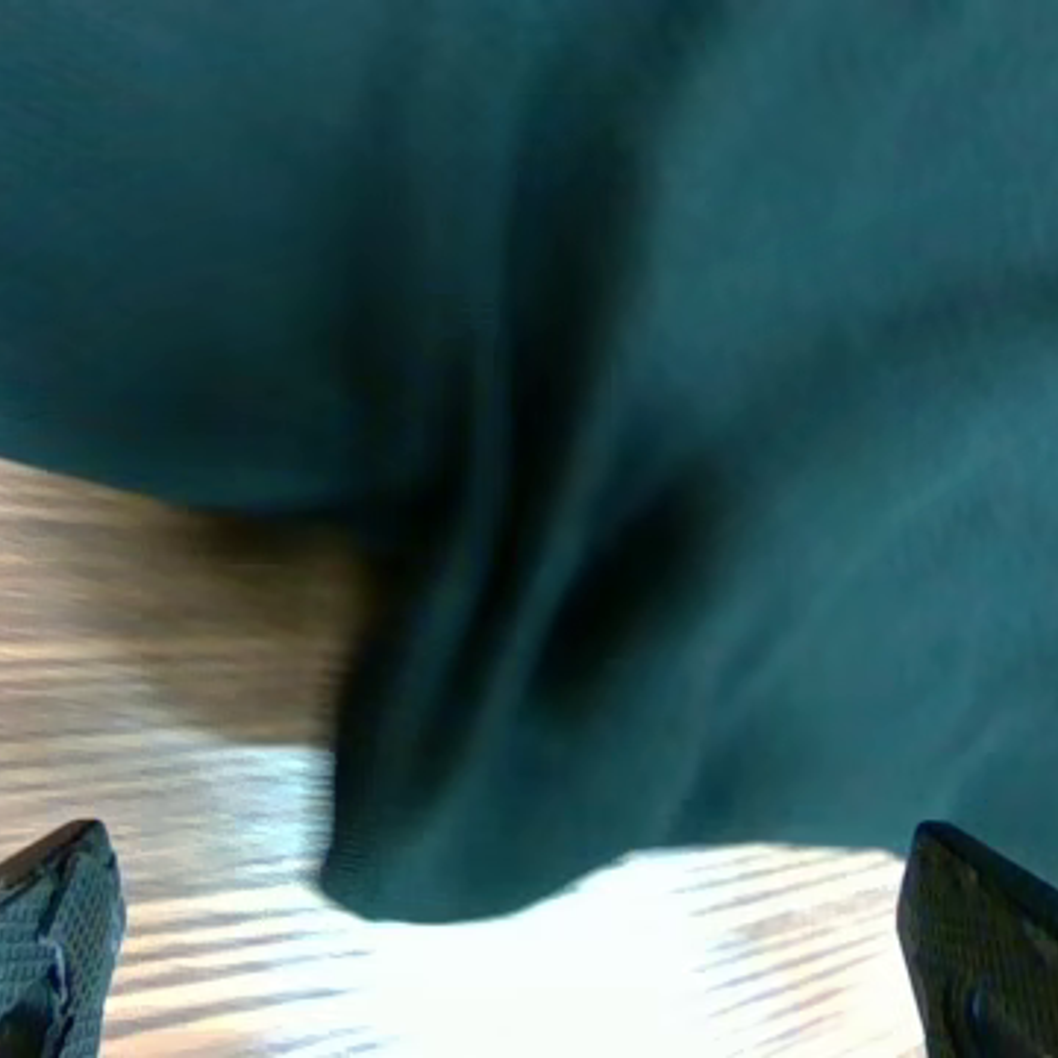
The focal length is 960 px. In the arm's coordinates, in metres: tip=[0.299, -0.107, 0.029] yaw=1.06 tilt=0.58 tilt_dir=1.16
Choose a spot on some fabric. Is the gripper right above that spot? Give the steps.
Fabric: at (841, 354)
Where the gripper would land: (329, 667)
Gap right in the picture ≈ 0.100 m
Gap up in the picture ≈ 0.032 m
Picture right, in the arm's axes = (cos(yaw), sin(yaw)) = (cos(1.06), sin(1.06)) = (0.489, 0.872)
Picture up, in the arm's axes = (-sin(yaw), cos(yaw)) = (-0.872, 0.489)
Move = gap right × picture right + gap up × picture up = 0.100 × (0.489, 0.872) + 0.032 × (-0.872, 0.489) = (0.021, 0.103) m
New position = tip + move = (0.299, -0.107) + (0.021, 0.103) = (0.320, -0.004) m
Distance to move = √(0.021² + 0.103²) = 0.105 m
Lined up (within 0.02 m)? 0.105 ≥ 0.02, so no
